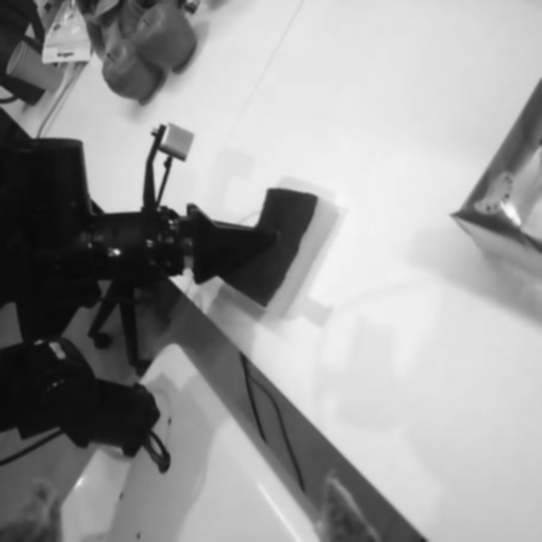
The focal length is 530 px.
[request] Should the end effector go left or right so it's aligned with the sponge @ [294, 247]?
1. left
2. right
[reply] 2
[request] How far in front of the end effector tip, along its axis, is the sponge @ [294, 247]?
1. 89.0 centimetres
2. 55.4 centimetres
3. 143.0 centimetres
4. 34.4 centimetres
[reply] 4
